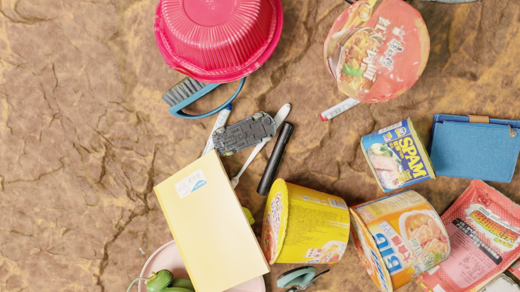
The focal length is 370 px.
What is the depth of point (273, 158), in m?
0.615
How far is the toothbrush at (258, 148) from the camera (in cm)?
62.3
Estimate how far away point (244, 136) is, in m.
0.586
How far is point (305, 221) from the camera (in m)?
0.543
